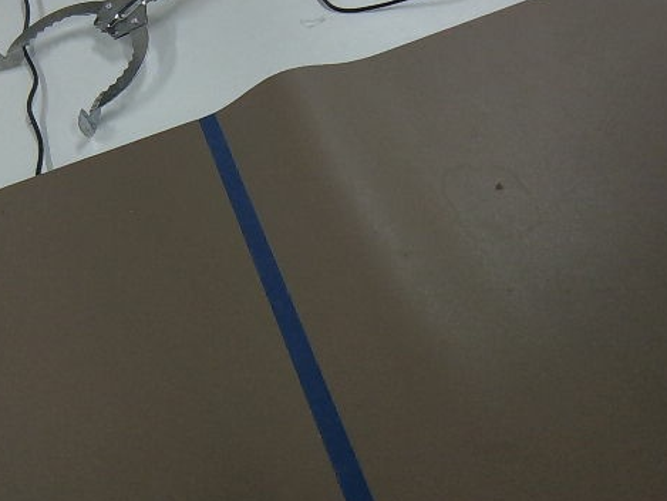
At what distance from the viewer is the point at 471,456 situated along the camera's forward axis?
261mm

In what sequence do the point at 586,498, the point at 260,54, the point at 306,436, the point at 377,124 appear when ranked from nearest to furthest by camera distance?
1. the point at 586,498
2. the point at 306,436
3. the point at 377,124
4. the point at 260,54

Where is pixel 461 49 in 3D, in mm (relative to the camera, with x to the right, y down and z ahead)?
(74, -117, 384)

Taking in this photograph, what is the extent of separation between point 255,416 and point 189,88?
33.9 cm

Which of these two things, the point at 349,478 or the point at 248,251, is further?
the point at 248,251

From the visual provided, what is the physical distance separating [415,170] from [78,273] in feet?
0.583

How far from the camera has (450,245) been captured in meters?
0.314

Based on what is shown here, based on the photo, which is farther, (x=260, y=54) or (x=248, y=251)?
(x=260, y=54)

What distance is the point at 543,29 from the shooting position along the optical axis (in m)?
0.386

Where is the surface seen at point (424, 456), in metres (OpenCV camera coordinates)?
(0.036, 0.081, 0.263)

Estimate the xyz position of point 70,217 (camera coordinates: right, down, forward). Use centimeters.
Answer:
(-13.9, -1.8, 34.7)

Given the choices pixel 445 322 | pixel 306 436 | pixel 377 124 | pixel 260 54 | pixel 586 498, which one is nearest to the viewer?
pixel 586 498

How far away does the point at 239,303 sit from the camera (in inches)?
12.15

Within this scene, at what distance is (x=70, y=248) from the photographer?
337 mm

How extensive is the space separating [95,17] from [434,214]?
39.6 cm

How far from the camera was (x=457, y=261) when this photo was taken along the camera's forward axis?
0.309 meters

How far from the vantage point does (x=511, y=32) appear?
0.388m

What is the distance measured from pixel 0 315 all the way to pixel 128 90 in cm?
27.7

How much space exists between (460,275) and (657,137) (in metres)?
0.130

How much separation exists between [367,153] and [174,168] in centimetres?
10.5

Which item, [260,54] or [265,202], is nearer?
[265,202]

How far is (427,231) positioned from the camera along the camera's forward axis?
1.048 feet

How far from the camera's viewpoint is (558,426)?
0.264 m
